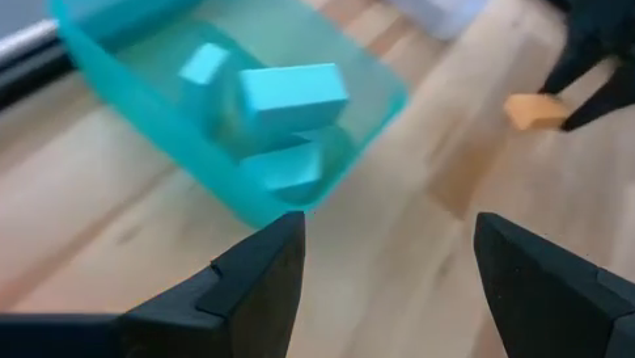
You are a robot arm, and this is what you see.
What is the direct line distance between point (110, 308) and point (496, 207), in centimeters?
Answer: It's about 27.2 cm.
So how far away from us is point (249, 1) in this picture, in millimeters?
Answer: 316 mm.
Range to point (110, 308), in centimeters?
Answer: 23.3 cm or so.
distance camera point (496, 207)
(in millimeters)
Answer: Point (496, 207) sits about 330 mm away.
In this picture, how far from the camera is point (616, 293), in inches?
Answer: Its depth is about 2.4 in.
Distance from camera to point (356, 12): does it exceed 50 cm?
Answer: no
